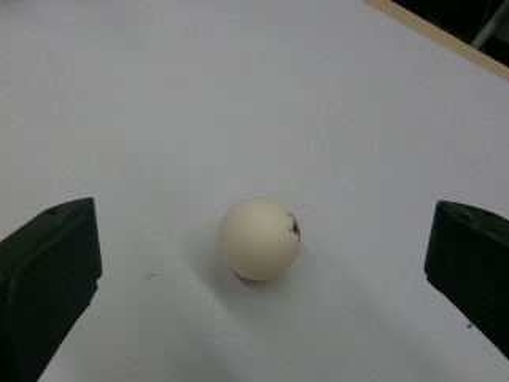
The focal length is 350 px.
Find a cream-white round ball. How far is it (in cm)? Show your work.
Position in the image: (258, 234)
Edges: (218, 238), (299, 238)
Span in the image = 299 - 218 = 81 px
Real span ≈ 3.7 cm
Depth = focal length · real span / span in the image = 350 · 3.7 / 81 = 16.0 cm
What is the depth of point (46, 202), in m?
0.180
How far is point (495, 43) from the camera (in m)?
1.378
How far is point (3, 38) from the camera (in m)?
0.255
